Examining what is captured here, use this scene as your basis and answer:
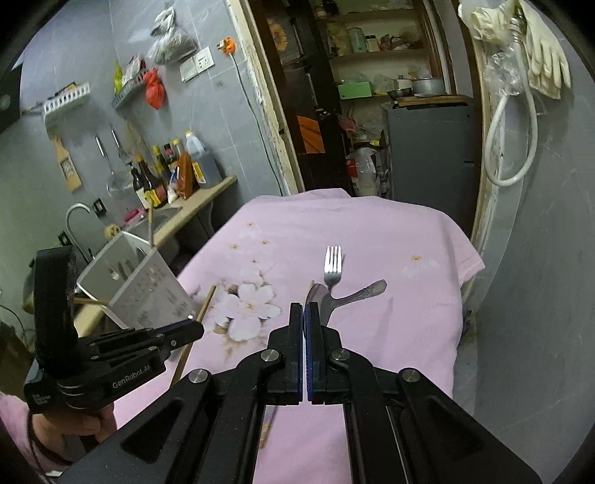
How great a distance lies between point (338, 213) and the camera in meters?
0.432

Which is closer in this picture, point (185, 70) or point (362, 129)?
point (185, 70)

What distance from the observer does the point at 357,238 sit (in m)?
0.378

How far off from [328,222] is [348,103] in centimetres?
171.9

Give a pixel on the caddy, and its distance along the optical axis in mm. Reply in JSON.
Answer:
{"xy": [148, 282], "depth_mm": 252}

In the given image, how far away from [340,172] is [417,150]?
0.712 metres

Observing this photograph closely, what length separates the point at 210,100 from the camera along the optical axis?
2.187 ft

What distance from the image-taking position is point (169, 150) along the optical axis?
0.846 metres

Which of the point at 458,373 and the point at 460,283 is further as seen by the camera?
the point at 458,373

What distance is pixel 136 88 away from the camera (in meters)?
0.620

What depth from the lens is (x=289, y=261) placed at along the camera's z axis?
1.241 ft

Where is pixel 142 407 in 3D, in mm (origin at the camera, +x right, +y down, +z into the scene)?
(-227, 226, 213)

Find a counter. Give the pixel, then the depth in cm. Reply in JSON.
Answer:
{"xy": [200, 197], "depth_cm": 78.4}

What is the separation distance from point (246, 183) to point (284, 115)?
315 mm

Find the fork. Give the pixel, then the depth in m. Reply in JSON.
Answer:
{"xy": [333, 265], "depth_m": 0.347}

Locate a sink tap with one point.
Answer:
(67, 226)

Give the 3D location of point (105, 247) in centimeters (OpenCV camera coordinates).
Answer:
(-28.6, -0.5, 24.8)

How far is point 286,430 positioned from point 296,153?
2.672 feet

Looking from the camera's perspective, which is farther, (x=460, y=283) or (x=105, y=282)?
(x=460, y=283)

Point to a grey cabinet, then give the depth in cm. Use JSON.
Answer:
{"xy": [427, 148], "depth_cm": 82.0}

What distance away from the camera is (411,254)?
1.064 ft

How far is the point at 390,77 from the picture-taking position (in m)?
1.321

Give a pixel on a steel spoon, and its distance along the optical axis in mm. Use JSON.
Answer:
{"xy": [356, 295], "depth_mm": 291}
